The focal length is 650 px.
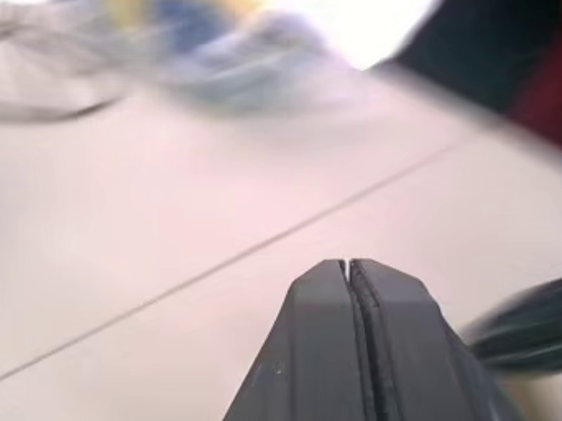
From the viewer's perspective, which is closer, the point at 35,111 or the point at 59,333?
the point at 59,333

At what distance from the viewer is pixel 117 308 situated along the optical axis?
31.1 cm

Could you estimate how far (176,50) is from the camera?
1.778 ft

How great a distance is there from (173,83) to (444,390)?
49.4cm

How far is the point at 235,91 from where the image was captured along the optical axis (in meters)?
0.536

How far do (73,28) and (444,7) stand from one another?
0.531 metres

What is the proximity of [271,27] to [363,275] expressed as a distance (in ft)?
1.715

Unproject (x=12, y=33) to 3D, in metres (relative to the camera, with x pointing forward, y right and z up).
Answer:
(0.541, -0.222, 0.146)

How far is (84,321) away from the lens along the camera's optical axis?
0.297 meters

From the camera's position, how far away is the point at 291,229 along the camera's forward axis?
1.394ft

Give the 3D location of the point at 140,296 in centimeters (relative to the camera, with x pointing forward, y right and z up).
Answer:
(32.3, -7.0, -4.3)

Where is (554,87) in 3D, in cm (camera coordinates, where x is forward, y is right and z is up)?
(82.9, 35.0, 15.7)

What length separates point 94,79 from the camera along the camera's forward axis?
52.1cm

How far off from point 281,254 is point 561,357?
0.193 metres

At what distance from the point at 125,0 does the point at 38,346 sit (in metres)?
0.369

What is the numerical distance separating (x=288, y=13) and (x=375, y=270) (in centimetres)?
54.5

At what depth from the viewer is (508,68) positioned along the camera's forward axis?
853mm

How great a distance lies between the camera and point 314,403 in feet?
0.204

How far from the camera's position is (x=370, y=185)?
20.25 inches
